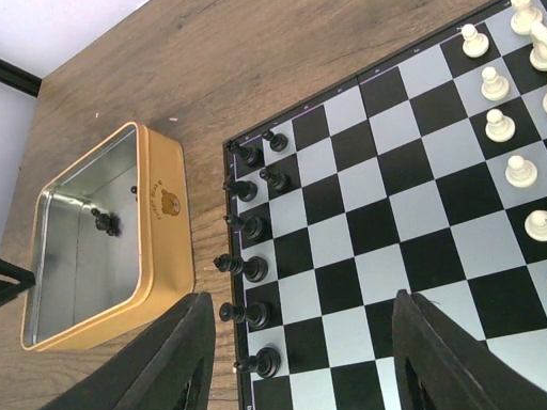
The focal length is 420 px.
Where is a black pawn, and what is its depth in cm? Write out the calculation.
Pixel: (266, 363)
Edge pixels: (247, 372), (280, 356)
Size in the image = sqrt((280 - 247)**2 + (372 - 356)**2) = 37 px
True size ~ 2.4 cm
Distance = focal length * true size / size in the image = 420 * 2.4 / 37 = 27.2 cm
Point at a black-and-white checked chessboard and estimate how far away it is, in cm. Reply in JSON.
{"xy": [399, 201], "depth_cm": 26.9}
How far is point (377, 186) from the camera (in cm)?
28.2
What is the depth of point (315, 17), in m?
0.398
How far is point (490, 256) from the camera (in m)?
0.228
